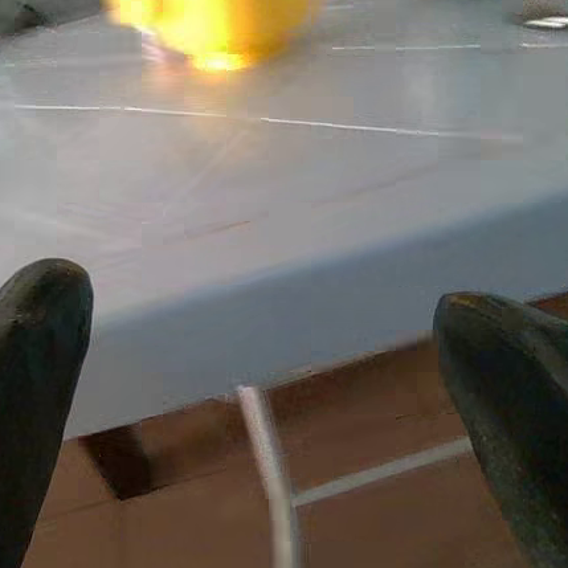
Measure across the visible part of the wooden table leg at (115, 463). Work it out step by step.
Real size ≈ 7.7 cm
Opposite edges: (99, 471), (143, 452)
Size in the image = √((143 − 99)² + (471 − 452)²) = 48 px
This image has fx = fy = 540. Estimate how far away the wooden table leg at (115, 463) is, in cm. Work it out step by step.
Distance = focal length × real size / size in the image = 540 × 7.7 / 48 = 86.6 cm
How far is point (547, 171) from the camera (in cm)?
17.2
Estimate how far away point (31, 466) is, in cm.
7.4
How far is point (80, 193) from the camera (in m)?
0.22
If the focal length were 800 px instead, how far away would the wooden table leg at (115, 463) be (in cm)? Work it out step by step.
Distance = focal length × real size / size in the image = 800 × 7.7 / 48 = 128.3 cm
